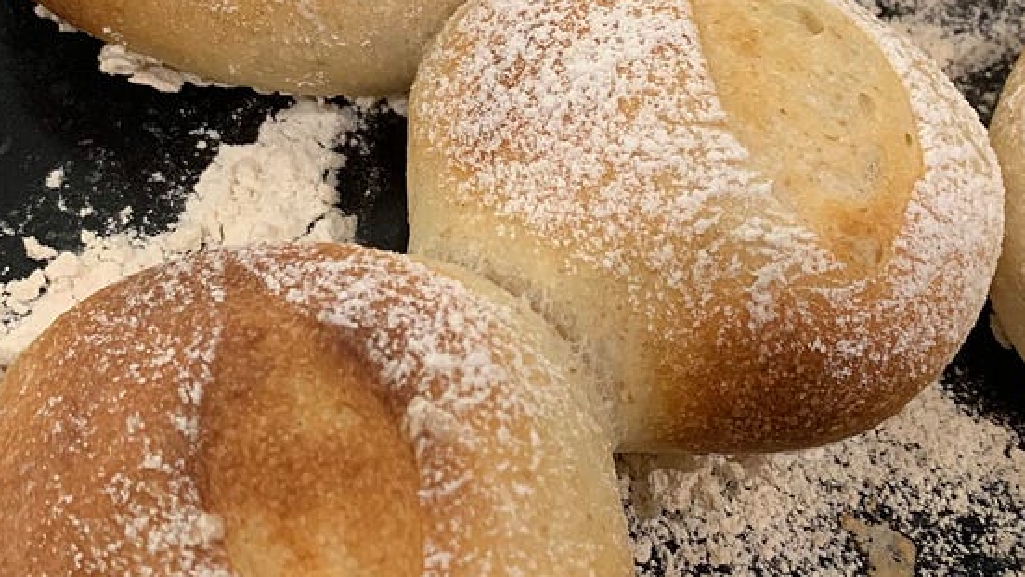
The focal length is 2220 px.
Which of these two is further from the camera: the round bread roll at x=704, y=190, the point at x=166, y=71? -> Probably the point at x=166, y=71.
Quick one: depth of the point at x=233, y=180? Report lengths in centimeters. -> Close to 35.4 cm.
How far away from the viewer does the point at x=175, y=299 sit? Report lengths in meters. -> The point at x=175, y=299 sits about 0.300 m away.
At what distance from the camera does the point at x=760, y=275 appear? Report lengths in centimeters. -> Roughly 31.1 cm from the viewpoint.
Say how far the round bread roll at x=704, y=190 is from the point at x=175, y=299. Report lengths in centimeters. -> approx 7.5 cm
